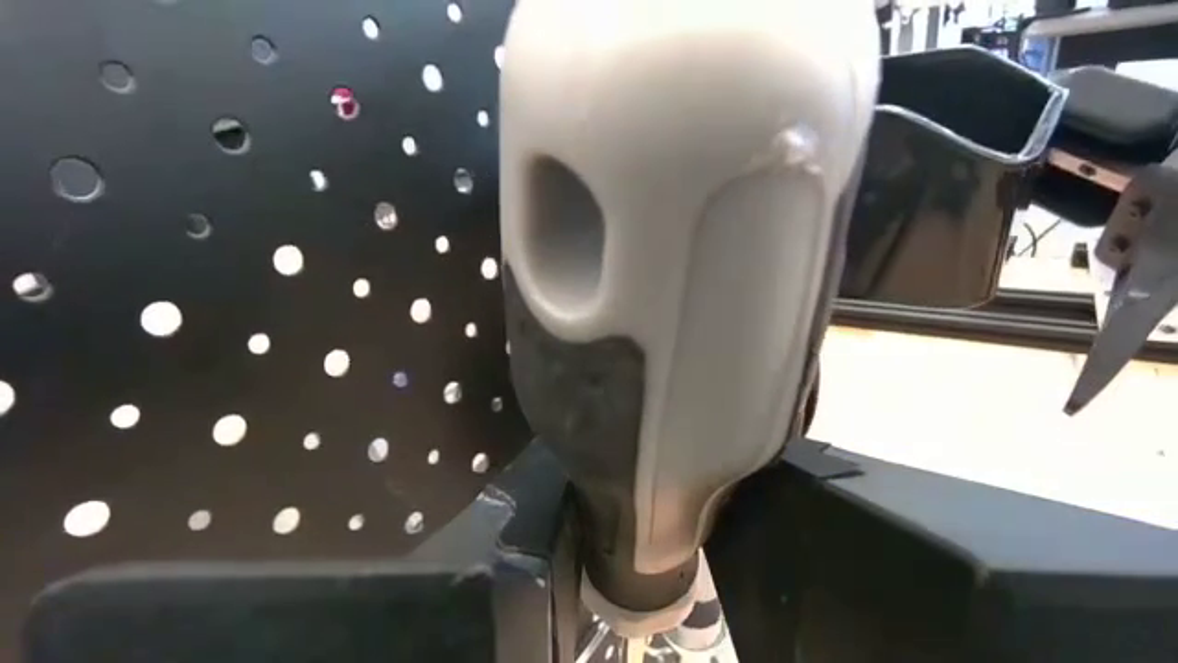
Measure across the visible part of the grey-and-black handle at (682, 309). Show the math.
Real size: about 3.3 cm
Edges: (507, 309), (829, 309)
Size in the image = 829 - 507 = 322 px
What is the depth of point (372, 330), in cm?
13.6
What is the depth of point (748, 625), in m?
0.077
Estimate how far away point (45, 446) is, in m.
0.093
